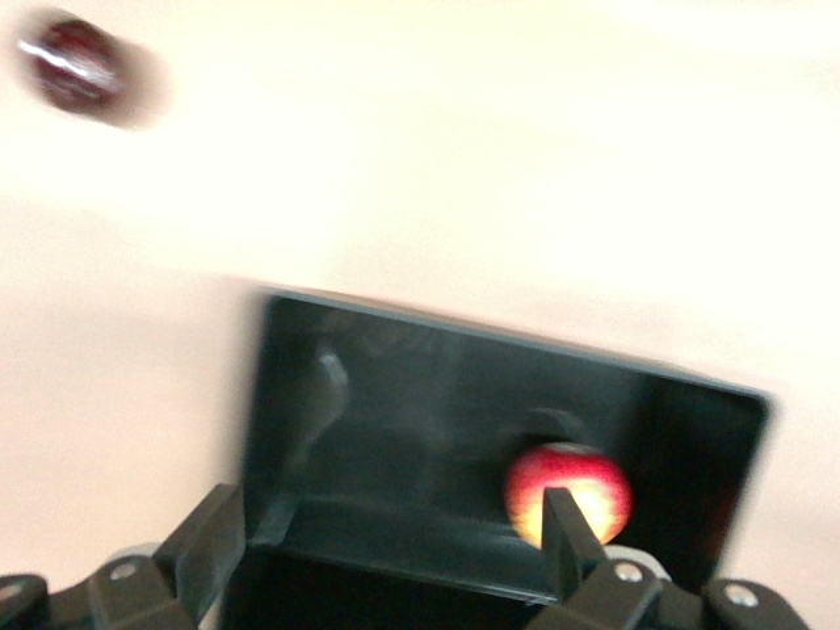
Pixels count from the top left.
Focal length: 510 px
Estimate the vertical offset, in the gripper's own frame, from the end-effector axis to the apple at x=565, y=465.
down 54 millimetres
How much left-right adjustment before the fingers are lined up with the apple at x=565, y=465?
right 107 millimetres
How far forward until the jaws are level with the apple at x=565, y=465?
182 millimetres
